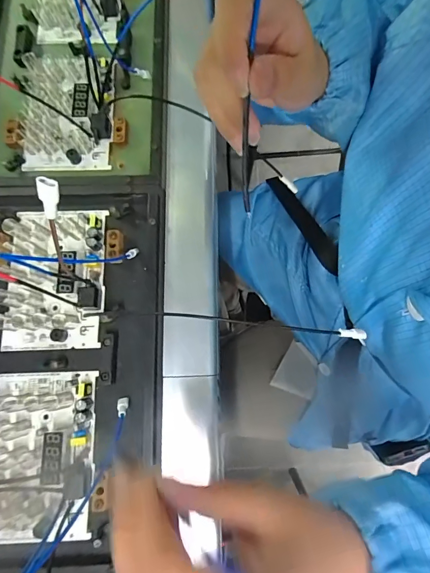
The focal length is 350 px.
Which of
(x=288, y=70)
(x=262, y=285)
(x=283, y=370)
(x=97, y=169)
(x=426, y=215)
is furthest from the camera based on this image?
(x=262, y=285)

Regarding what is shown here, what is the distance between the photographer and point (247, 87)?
174mm

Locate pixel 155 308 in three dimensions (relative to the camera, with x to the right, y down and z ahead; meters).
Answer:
(-0.054, 0.021, 0.343)

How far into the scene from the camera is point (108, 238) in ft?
1.150

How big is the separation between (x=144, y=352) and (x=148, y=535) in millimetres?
210

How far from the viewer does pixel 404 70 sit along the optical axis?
22.2 centimetres

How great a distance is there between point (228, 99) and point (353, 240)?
17.2cm

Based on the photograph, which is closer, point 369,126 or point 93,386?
point 369,126

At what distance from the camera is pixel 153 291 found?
0.346m

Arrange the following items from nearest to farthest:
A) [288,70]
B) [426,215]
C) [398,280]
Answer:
1. [288,70]
2. [426,215]
3. [398,280]

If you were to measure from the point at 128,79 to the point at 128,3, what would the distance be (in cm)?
12.0

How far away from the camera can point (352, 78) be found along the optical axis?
0.243 metres

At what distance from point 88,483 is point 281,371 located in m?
0.273

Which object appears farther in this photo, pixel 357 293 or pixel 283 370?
pixel 283 370

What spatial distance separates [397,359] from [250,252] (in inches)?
12.89

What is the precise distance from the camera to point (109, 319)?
34.4 centimetres

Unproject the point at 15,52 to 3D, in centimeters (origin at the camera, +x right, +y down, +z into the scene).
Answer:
(-20.9, -25.0, 39.8)

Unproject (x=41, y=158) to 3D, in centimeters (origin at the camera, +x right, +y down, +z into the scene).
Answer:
(-17.5, -13.1, 38.2)

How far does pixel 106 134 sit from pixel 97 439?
0.297m

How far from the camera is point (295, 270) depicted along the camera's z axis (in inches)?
20.11

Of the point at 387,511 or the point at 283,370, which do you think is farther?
the point at 283,370

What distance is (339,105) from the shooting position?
0.261 m

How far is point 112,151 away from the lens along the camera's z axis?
382 millimetres
